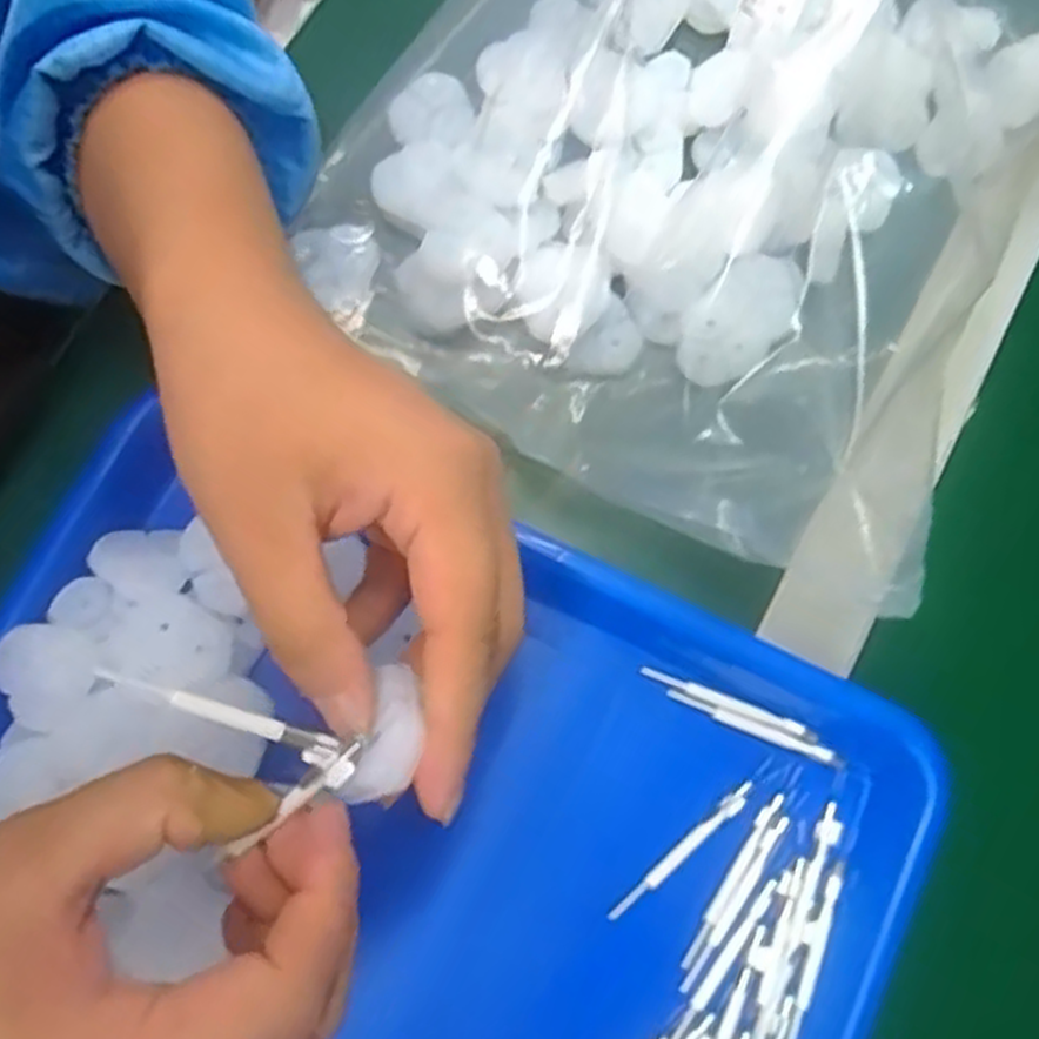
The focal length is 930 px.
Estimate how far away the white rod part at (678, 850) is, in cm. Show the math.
Opposite edges: (611, 921), (753, 784)
Actual size ≈ 7.2 cm
Size in pixels = √((753 − 611)² + (921 − 784)²) = 197 px
Depth = focal length × actual size / size in pixels = 930 × 7.2 / 197 = 34.0 cm
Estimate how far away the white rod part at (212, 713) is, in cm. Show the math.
Opposite edges: (98, 667), (343, 785)
Actual size ≈ 6.8 cm
Size in pixels = √((343 − 98)² + (785 − 667)²) = 272 px
Depth = focal length × actual size / size in pixels = 930 × 6.8 / 272 = 23.2 cm
